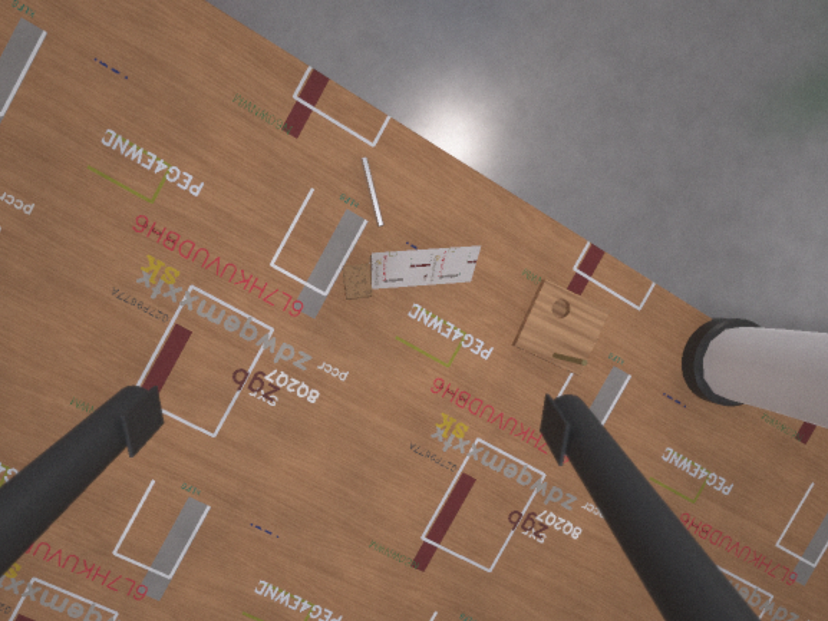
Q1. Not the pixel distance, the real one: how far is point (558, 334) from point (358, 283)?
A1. 214 millimeters.

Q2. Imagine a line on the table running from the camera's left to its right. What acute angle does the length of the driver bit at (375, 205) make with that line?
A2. 76 deg.

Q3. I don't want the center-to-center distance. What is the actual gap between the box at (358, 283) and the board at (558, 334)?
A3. 150 millimeters.

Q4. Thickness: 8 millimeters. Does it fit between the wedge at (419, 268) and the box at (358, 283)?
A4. Nope.

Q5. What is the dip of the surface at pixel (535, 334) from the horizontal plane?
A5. 0 deg.

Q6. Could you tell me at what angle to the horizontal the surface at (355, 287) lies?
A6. 0 deg.

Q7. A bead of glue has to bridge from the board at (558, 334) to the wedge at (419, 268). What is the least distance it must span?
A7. 64 millimeters.

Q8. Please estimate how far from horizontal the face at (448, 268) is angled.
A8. 54 deg.

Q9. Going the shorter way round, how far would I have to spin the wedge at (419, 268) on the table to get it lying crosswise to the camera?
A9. 4 deg.

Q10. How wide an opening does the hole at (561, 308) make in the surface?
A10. 19 millimeters.

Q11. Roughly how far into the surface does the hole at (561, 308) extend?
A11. 8 millimeters.

